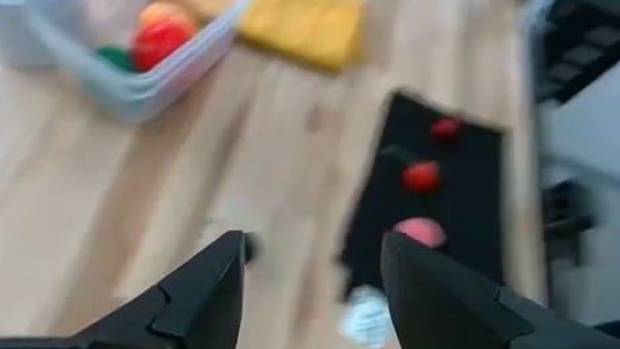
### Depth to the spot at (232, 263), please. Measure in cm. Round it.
9cm, roughly.

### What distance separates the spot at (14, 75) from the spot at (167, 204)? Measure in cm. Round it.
approx 19cm

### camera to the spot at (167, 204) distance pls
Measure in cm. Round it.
I'd say 36cm.

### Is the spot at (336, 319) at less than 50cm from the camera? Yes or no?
Yes.

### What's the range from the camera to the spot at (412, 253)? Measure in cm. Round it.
About 9cm from the camera.

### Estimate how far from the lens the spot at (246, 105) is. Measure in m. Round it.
It's 0.43m away.

